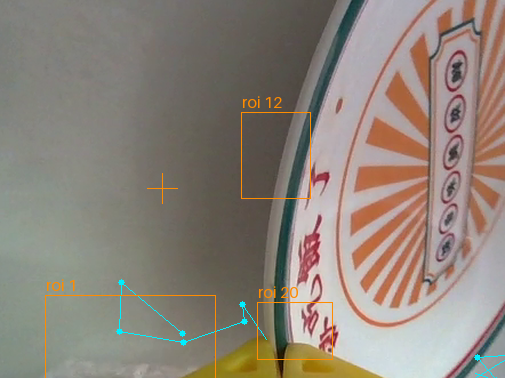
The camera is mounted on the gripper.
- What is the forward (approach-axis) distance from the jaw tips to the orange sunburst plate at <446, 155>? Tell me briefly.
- Estimated 2.4 in.
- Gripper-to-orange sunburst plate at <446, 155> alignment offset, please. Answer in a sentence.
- The offset is 2.0 in right and 1.0 in up.
